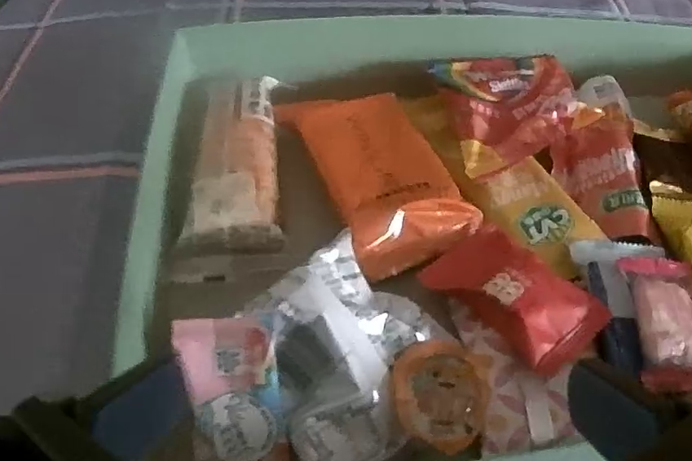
When handing tools across in bottom-to-top image order, which of the orange snack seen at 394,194 or the red packet seen at 548,318 passes over last? the orange snack
If a scanner bar swept this photo starting at its right side, which would it pass over sooner, the red packet seen at 548,318 or the orange snack? the red packet
Suppose the red packet seen at 548,318 got nudged directly away from the orange snack. Would it move to the right or left in the image? right
Suppose the image is cut in two down the middle and only the right piece is saved. Is the part of the green box seen at 652,58 in the saved piece? yes
If you guide a person facing the camera toward the green box seen at 652,58 by clock directions, with 12 straight ahead, is it closer to 3 o'clock or 9 o'clock? 9 o'clock
